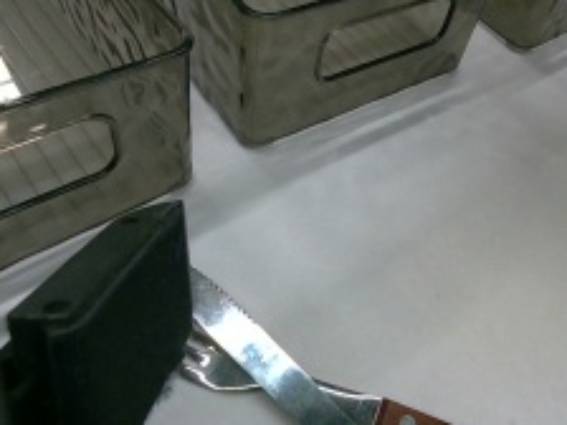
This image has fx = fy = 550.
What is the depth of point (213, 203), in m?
0.243
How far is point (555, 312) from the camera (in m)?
0.239
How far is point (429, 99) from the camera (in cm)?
31.3
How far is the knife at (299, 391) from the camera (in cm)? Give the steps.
Actual size ≈ 1.4 cm
Endpoints: (282, 409), (311, 380)
Size in pixels = √((311 − 282)² + (409 − 380)²) = 41 px
Depth = focal length × actual size / size in pixels = 550 × 1.4 / 41 = 18.8 cm
